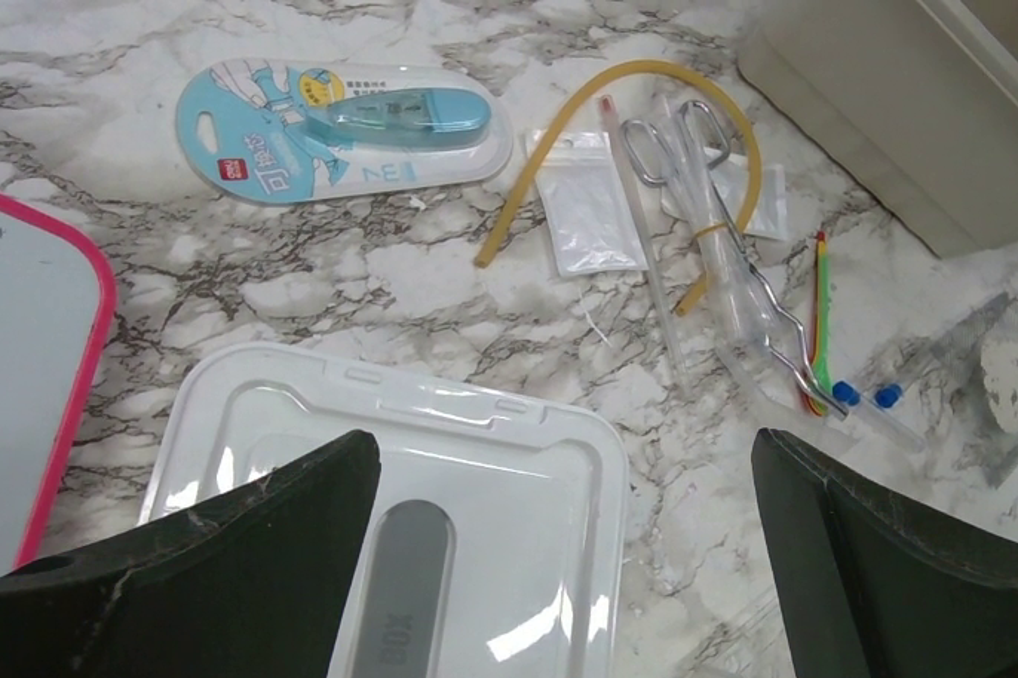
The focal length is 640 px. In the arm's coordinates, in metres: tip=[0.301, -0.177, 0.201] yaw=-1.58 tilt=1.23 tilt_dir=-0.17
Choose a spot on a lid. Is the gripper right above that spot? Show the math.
Lid: pixel (36, 267)
Where the gripper would land: (426, 510)
Error right in the picture ≈ -0.150 m
Error up in the picture ≈ 0.074 m
Picture right, in the arm's axes = (cos(yaw), sin(yaw)) = (cos(-1.58), sin(-1.58)) = (-0.009, -1.000)
Picture up, in the arm's axes = (-sin(yaw), cos(yaw)) = (1.000, -0.009)
Move = error right × picture right + error up × picture up = -0.150 × (-0.009, -1.000) + 0.074 × (1.000, -0.009) = (0.075, 0.149) m
Goal = tip + move = (0.301, -0.177) + (0.075, 0.149) = (0.376, -0.028) m
Distance to move = √(0.075² + 0.149²) = 0.167 m
Lined up (within 0.02 m)? 0.167 ≥ 0.02, so no
